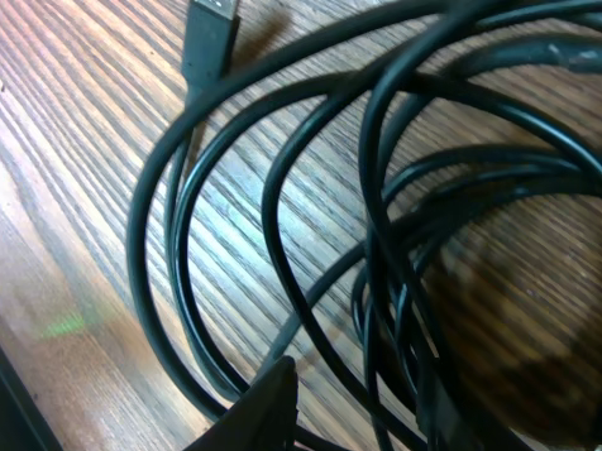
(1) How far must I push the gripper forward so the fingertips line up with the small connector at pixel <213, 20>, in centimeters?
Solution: About 6.0 centimeters.
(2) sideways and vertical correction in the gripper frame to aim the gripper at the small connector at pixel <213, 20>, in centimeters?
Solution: Left 4.4 centimeters; up 7.6 centimeters.
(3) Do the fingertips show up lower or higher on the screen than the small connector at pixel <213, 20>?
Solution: Lower.
